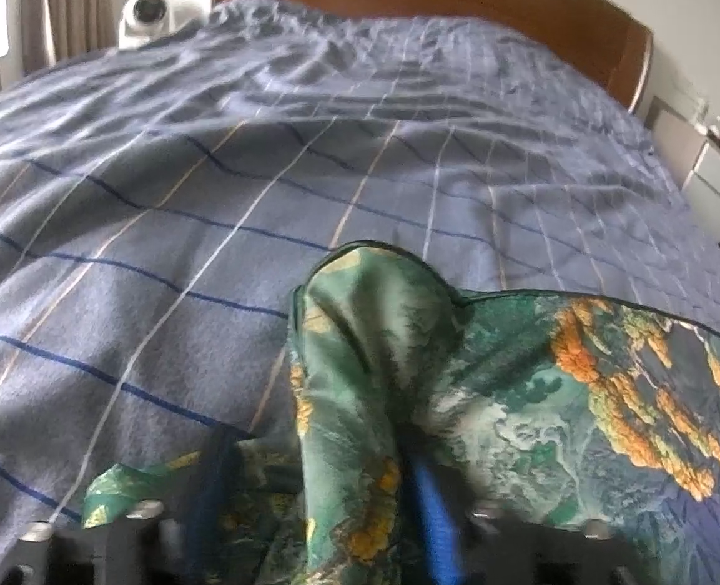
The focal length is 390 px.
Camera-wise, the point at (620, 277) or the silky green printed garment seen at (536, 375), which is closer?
The silky green printed garment seen at (536, 375), I think.
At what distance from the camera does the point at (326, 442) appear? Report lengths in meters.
Roughly 0.087 meters from the viewpoint.
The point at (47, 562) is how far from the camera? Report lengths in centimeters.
Roughly 3.9 centimeters from the viewpoint.
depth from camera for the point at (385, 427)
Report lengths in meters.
Roughly 0.096 meters.
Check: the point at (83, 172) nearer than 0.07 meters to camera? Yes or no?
no
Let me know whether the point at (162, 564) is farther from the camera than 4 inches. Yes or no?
no
